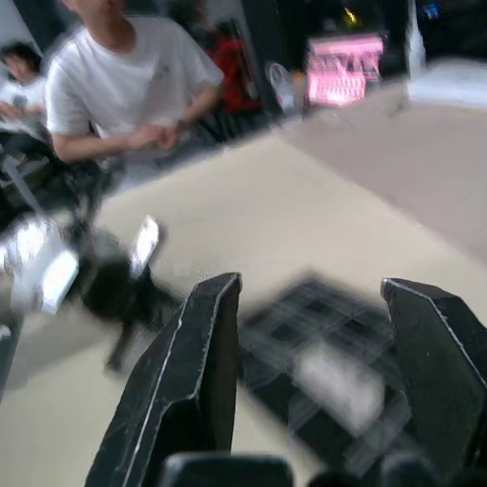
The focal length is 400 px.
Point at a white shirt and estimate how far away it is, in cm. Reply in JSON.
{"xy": [112, 90], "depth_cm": 96.1}
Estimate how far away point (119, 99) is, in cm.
97.1
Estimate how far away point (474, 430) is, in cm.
6.2
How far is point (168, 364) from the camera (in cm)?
6.3
